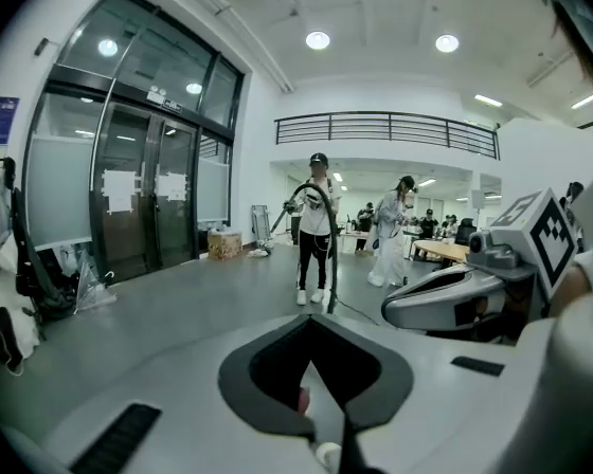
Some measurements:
[request] What's the depth to the surface at (430, 158) in m?
[reply] 2.65 m.
[request] Could you figure out which of the surface at (178, 140) and the surface at (383, 95) is farther away?
[reply] The surface at (383, 95).
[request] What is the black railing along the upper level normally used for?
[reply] Keeping people from falling off
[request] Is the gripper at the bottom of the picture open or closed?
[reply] The gripper looks open, with a gap between its dark jaws.
[request] Guess how far the person near (317, 231) is from the lens. Give it in m.
[reply] 1.59 m.
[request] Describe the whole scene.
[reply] This is a wide, fisheye-style view of a bright indoor space with white walls, a grey floor and tall glass doors on the left. A person in a dark cap and light top stands in the middle, with more people and tables further back. A gripper is in the foreground, and a device with a black and white square marker is on the right.
